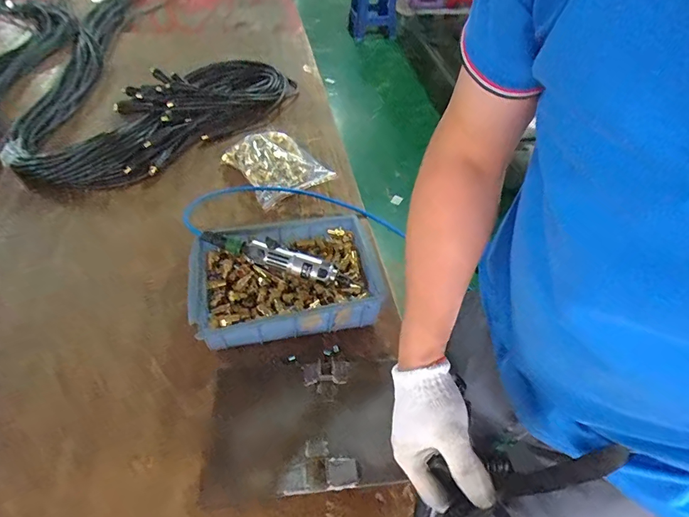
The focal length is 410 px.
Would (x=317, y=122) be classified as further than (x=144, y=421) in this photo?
Yes

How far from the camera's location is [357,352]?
0.649 metres

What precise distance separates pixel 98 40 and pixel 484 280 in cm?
154.1

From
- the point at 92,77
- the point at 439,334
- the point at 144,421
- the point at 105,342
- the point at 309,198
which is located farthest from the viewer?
the point at 92,77

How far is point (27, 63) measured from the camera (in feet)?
3.358

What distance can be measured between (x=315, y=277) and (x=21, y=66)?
937 millimetres

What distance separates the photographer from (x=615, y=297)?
0.258m

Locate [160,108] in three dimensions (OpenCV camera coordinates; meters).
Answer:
(-0.482, -0.395, 1.069)

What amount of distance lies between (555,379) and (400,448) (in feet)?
0.541

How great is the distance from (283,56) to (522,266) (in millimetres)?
1333

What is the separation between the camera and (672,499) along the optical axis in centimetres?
39.4

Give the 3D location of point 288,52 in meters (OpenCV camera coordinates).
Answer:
(-0.202, -0.750, 1.479)

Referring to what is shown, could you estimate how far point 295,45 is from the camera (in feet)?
5.065

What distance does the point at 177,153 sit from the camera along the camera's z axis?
0.998m

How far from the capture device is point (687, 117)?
19.5cm

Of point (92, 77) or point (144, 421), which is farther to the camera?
point (92, 77)

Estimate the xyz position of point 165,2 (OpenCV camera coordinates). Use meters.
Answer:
(-0.763, -1.090, 1.733)

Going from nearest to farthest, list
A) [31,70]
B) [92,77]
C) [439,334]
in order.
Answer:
1. [439,334]
2. [31,70]
3. [92,77]

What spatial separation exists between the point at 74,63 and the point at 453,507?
132.6 cm

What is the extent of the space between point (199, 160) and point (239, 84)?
36.0 centimetres

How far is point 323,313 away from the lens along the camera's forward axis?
2.070 feet

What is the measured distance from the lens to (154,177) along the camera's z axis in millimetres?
926

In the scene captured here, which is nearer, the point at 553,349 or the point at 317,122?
the point at 553,349
